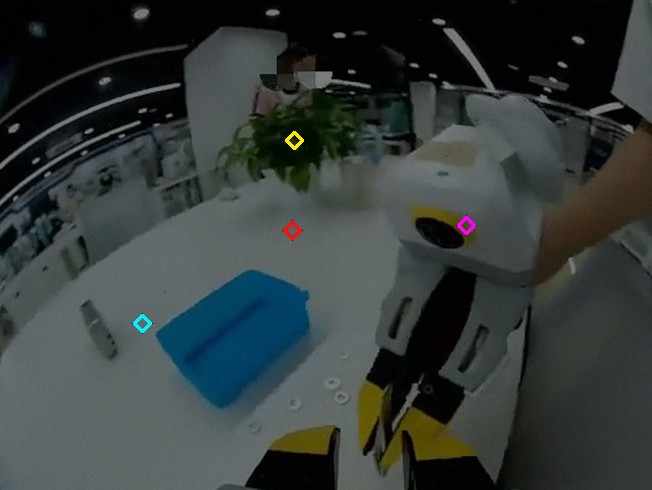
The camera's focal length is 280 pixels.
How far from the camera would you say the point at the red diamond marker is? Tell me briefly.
The camera is 0.637 m from the point at the red diamond marker.
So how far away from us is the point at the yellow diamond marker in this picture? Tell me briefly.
It's roughly 0.613 m from the lens.
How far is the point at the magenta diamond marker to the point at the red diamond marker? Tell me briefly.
About 0.561 m apart.
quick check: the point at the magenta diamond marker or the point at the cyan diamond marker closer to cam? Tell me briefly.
The point at the magenta diamond marker, I think.
